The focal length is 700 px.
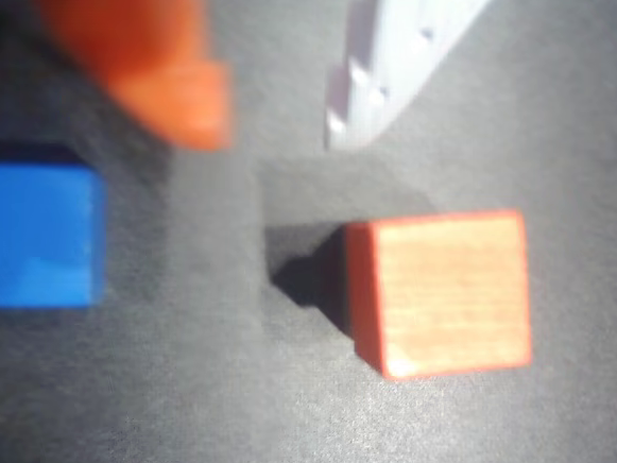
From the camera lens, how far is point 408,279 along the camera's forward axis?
0.449 ft

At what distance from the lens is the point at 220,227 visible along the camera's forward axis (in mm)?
187

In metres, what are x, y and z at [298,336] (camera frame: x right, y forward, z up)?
(-0.003, 0.188, -0.028)

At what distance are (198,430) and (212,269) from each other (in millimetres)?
43

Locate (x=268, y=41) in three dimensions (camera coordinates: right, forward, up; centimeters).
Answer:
(-1.1, 18.9, 5.2)

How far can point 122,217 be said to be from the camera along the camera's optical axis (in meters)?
0.185

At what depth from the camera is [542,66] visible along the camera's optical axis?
7.97 inches

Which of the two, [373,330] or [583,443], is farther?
[583,443]

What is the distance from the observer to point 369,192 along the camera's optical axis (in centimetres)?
19.2

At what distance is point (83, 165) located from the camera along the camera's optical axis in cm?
16.7

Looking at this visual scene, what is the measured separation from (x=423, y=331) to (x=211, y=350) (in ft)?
0.230

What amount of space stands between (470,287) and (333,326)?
0.059 meters

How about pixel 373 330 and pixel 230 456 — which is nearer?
pixel 373 330

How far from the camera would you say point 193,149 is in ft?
0.557

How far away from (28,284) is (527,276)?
13.2 centimetres

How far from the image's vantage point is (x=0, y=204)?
0.155m

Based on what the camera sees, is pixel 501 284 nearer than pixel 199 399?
Yes

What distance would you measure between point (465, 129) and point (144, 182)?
0.090 meters

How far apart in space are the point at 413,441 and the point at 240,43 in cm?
11.9

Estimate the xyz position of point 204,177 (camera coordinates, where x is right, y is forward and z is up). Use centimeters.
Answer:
(-2.8, 18.7, 1.4)

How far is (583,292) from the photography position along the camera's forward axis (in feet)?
0.648
